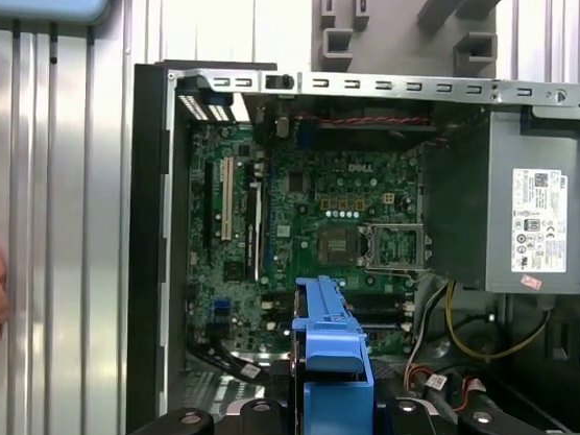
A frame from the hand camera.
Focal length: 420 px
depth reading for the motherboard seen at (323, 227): 44.1 cm.
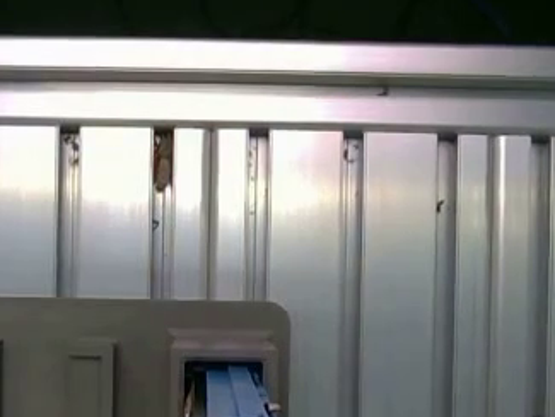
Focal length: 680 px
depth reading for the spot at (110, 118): 28.6 cm.
